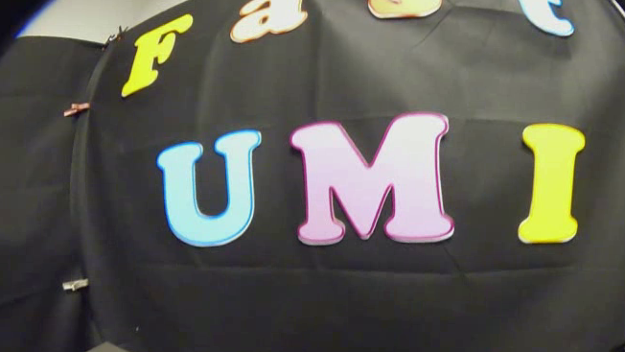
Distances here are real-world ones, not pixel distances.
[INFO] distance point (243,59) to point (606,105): 37.7 inches.
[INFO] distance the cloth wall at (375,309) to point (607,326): 27.0 inches.
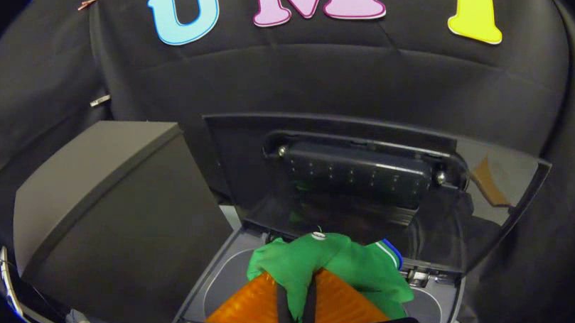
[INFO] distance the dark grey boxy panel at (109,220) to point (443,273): 18.4 inches.
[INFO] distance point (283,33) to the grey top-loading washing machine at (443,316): 31.7 inches.
